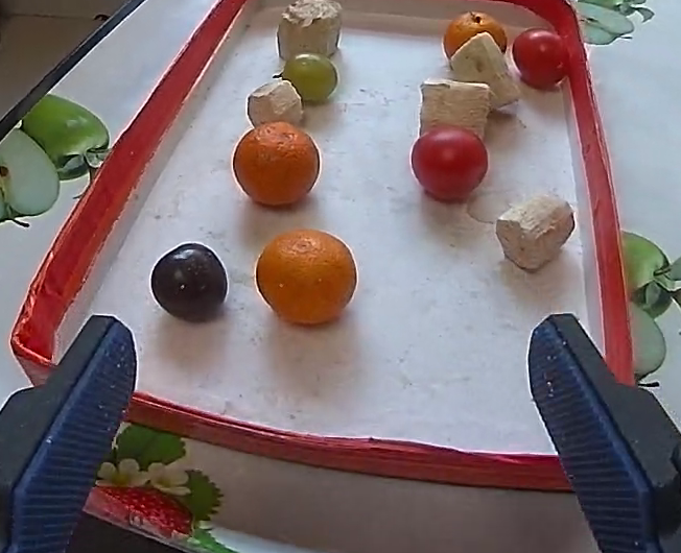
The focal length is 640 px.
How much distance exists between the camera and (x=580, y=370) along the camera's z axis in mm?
98

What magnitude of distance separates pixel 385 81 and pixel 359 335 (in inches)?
6.28

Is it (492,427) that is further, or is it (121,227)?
(121,227)

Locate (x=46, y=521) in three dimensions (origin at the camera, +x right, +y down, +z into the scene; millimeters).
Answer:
(-39, 35, 77)

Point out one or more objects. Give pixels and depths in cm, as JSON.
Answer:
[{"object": "red-rimmed tray", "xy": [593, 138], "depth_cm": 26.6}]

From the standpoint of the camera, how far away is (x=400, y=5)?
373mm

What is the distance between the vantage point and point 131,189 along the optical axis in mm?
269

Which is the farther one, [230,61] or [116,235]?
[230,61]

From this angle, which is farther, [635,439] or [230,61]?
[230,61]

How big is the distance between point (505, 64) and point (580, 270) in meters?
0.114

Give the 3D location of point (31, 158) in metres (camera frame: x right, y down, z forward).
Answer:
(-0.147, -0.052, 0.279)

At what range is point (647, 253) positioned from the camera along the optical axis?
0.256 meters

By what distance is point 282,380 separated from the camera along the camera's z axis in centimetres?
22.2

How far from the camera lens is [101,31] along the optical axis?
0.346 m

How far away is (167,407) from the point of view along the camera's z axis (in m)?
0.186

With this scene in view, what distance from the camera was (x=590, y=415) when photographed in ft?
0.296

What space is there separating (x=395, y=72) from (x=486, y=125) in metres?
0.063

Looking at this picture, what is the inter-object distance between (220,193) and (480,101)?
0.407 feet
